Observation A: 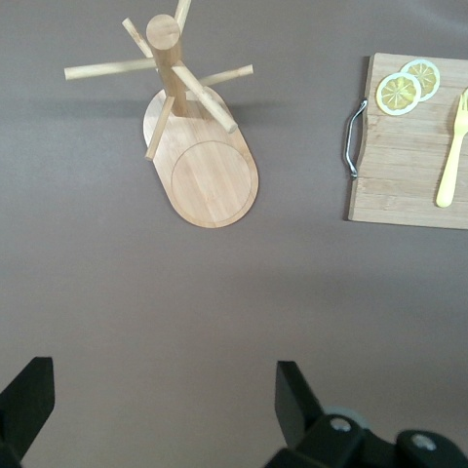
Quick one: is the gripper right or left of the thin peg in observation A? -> right
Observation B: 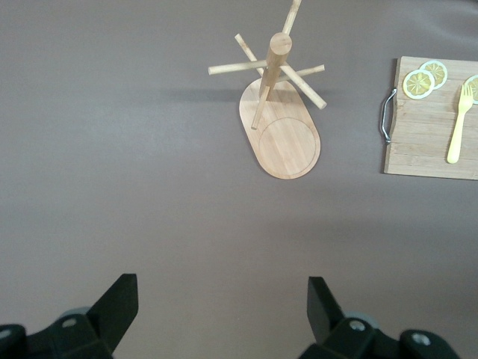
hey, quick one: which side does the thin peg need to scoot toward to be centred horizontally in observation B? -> left
